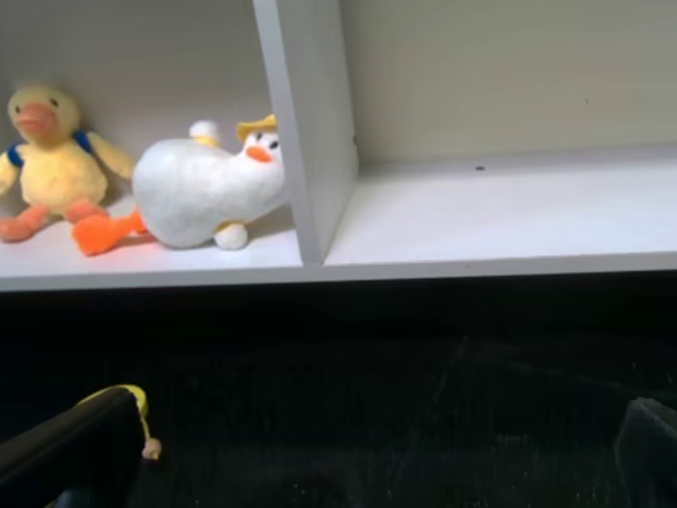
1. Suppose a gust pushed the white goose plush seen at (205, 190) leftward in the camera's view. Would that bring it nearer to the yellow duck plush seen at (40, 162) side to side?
Yes
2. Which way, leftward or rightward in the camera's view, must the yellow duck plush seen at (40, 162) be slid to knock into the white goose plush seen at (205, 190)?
Rightward
